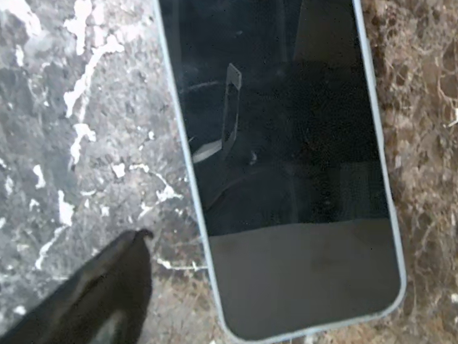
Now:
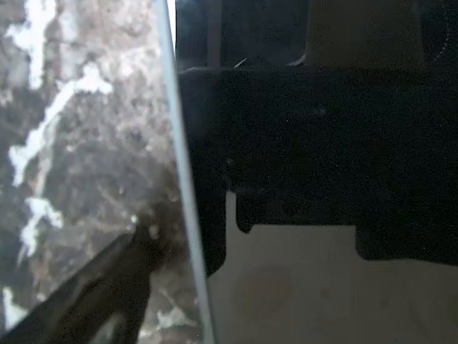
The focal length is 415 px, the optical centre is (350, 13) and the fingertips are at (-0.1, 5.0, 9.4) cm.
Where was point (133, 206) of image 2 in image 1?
[138, 120]
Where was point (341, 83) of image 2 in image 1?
[247, 16]
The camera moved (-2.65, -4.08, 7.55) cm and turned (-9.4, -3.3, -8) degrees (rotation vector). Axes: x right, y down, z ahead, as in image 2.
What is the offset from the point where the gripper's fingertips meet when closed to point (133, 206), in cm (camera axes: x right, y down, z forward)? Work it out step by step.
Same point in image 1: (138, 120)
Lens distortion: small
Without the rotation = (138, 120) rotated by (9.4, 3.3, 8) degrees = (164, 21)
Parallax in y = 21 - 206 = -185 px
Pixels from centre = 21 - 13 = 8 px
Depth = (focal length * move down - pixels from centre * move ahead) / parallax = (415 * (-4.08) - 8 * 7.55) / (-185) = (-1693.2 - 60.4) / (-185) = -1753.6 / (-185) = 9.5 cm
Right of the camera ~ -5.0 cm
Down from the camera ~ 4.1 cm
From the fingertips = (right, down, depth) - fingertips = (-5.0, 4.1, 9.5) - (-0.1, 5.0, 9.4) = (-4.9, -0.9, 0.1) cm
Between the fingers? maybe
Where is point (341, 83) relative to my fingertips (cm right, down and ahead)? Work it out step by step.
Same point in image 1: (247, 16)
Lens distortion: small
Without the rotation = (247, 16) rotated by (9.4, 3.3, 8) degrees = (276, -65)
Parallax in y = -65 - 83 = -148 px
Pixels from centre = -65 - 13 = -78 px
Depth = (focal length * move down - pixels from centre * move ahead) / parallax = (415 * (-4.08) - (-78) * 7.55) / (-148) = (-1693.2 - (-588.9)) / (-148) = -1104.3 / (-148) = 7.5 cm
Right of the camera = (x - centre x) * depth / focal length = (341 - 350) * 7.5 / 415 = -0.2 cm
Down from the camera = (y - centre y) * depth / focal length = (83 - 13) * 7.5 / 415 = 1.3 cm
From the fingertips = (right, down, depth) - fingertips = (-0.2, 1.3, 7.5) - (-0.1, 5.0, 9.4) = (-0.1, -3.7, -1.9) cm
Between the fingers? no
